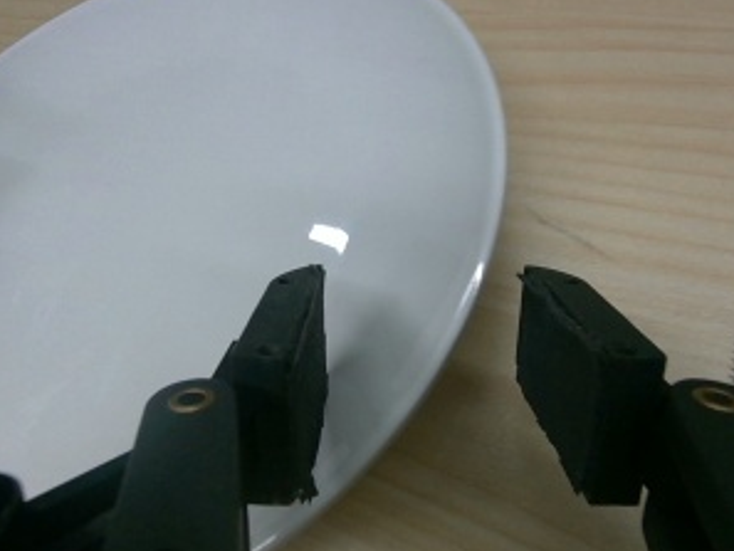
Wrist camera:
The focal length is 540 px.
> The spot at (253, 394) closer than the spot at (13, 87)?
Yep.
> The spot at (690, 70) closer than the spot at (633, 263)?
Nope.
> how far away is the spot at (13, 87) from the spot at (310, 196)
123 mm.
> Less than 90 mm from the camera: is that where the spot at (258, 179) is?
Nope.
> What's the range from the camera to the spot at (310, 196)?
154 mm.
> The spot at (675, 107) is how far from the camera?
148 mm.
